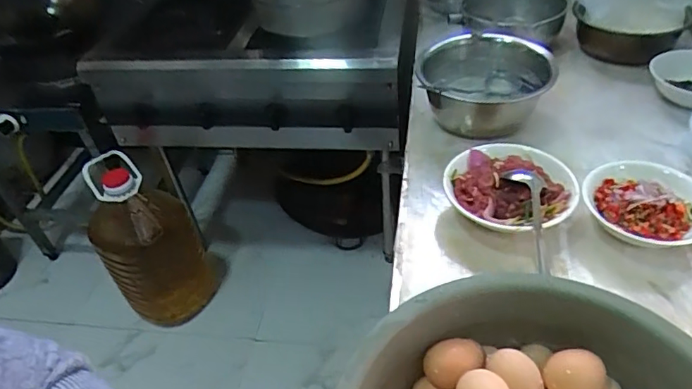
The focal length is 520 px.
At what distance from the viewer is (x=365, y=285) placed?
143.6cm

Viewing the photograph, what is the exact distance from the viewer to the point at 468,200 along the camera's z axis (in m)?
0.65

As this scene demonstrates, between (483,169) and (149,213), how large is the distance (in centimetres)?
90.5

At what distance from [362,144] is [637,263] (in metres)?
0.68

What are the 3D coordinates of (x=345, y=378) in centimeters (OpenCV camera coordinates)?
(0.0, 14.2, 40.2)

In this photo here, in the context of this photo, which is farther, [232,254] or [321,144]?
[232,254]

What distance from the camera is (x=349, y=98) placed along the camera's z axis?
1160mm

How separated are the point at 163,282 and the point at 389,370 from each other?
1.02 meters

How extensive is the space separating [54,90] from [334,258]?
0.94m

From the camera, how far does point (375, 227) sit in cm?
145.1

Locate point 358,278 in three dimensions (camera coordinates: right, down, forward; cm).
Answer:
(3.4, 23.3, 145.8)

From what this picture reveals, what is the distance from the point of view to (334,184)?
4.607 feet

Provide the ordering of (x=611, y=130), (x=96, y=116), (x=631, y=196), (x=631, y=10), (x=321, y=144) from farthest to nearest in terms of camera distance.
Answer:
(x=96, y=116) > (x=321, y=144) > (x=631, y=10) > (x=611, y=130) > (x=631, y=196)

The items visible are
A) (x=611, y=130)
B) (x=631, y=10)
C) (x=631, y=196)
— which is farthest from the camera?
(x=631, y=10)

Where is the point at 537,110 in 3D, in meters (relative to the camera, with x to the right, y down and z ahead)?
(0.292, -0.129, 0.799)

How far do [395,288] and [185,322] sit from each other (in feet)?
3.25

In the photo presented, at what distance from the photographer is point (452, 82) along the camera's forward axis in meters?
0.87

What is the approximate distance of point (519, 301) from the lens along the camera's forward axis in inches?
18.53

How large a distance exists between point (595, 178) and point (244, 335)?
1.01 metres

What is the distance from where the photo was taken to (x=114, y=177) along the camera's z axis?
130.5cm

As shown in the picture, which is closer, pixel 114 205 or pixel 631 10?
pixel 631 10

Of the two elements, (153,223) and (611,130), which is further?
(153,223)

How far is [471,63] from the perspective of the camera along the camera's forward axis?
0.91 metres
